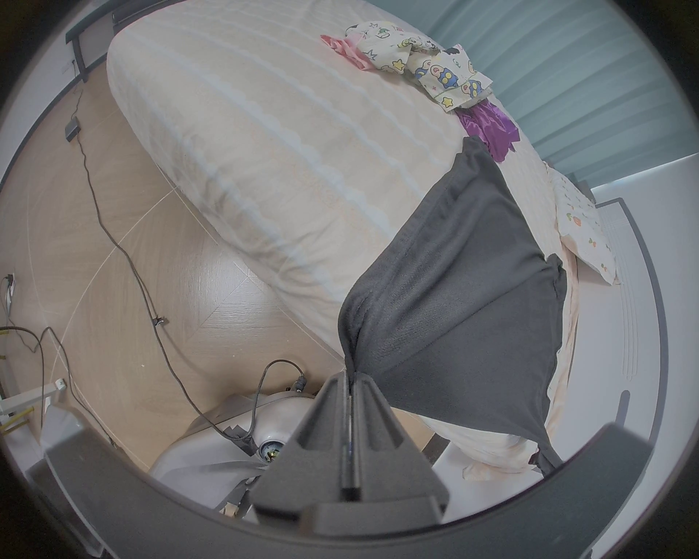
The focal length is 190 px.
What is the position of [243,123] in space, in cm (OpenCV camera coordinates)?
(-10.0, -14.8, 13.3)

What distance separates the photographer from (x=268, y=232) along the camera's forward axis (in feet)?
0.506

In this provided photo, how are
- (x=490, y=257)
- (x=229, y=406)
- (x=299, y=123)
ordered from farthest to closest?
(x=229, y=406) → (x=490, y=257) → (x=299, y=123)

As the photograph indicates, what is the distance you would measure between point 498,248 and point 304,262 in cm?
25.6

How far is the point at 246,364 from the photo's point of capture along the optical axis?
1.531 feet

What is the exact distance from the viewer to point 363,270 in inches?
6.28

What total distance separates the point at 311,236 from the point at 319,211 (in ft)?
0.072

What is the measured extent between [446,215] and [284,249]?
7.09 inches

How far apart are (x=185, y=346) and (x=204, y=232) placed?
1.098ft

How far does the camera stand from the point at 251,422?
253mm

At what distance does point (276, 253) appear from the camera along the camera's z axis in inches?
6.57

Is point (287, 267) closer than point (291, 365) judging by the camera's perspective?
Yes

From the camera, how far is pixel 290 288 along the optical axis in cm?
20.3

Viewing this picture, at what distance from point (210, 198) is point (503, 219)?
41.3 centimetres

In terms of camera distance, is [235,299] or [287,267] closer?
[287,267]

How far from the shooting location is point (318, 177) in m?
0.153

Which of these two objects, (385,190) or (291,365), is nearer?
(385,190)

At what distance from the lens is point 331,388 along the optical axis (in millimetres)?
78

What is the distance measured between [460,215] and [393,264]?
0.126m

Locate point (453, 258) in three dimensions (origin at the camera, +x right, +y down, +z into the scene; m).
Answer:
(0.109, -0.022, 0.180)

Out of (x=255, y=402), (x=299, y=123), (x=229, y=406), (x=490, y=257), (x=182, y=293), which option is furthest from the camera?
(x=182, y=293)

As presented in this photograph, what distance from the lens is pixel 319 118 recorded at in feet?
0.534

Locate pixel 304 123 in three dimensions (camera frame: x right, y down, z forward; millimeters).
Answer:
(-45, -157, 155)
